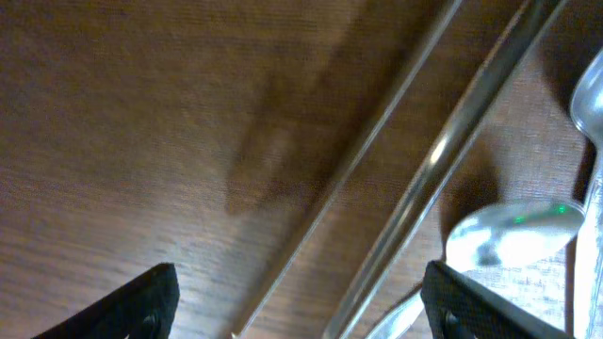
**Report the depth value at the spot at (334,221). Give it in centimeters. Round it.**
11

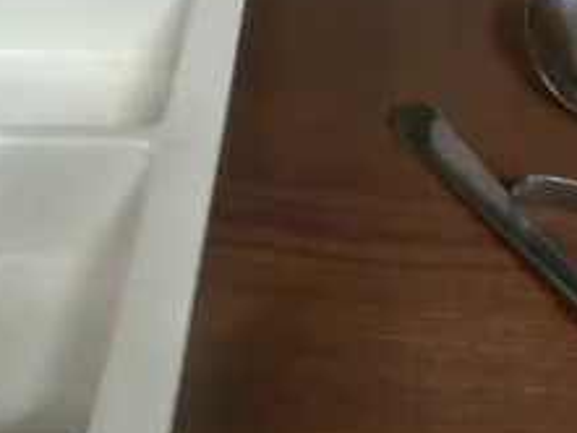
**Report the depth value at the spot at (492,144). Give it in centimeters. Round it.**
30

